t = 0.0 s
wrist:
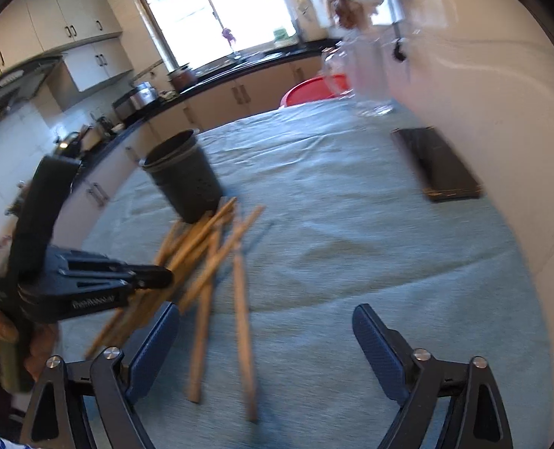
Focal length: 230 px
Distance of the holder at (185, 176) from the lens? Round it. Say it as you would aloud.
ten inches
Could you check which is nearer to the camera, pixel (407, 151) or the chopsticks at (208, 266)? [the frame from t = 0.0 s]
the chopsticks at (208, 266)
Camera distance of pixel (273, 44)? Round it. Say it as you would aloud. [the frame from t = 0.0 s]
fifty-eight inches
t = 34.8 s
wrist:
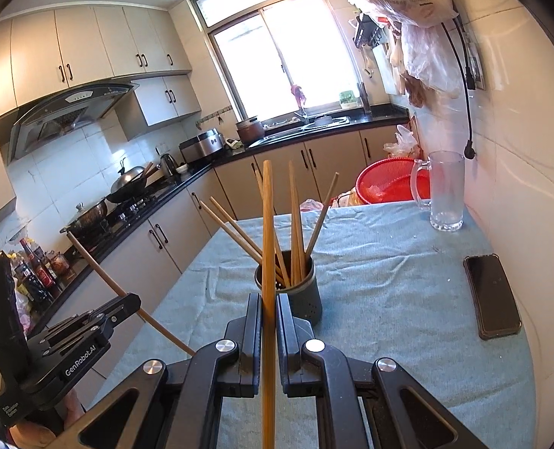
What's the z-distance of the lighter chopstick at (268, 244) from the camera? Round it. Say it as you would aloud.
five inches
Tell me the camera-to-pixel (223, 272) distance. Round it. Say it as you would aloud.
twenty inches
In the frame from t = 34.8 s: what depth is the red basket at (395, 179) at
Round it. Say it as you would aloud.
thirty-five inches
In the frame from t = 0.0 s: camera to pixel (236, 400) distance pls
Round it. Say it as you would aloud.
five inches
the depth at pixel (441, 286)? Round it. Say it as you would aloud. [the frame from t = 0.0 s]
six inches
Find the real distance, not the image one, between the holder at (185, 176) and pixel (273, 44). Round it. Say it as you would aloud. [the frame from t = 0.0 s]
seventy-four inches
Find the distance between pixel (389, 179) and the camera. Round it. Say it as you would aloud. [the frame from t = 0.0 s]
ten inches
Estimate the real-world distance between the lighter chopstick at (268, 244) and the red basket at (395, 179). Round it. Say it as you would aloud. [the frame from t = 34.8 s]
thirty-seven inches
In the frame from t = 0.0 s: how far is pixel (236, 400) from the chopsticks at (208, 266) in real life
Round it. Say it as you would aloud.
five inches
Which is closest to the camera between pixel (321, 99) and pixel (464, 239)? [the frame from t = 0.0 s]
pixel (464, 239)
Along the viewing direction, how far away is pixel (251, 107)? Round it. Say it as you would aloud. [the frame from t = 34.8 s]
seventy-eight inches
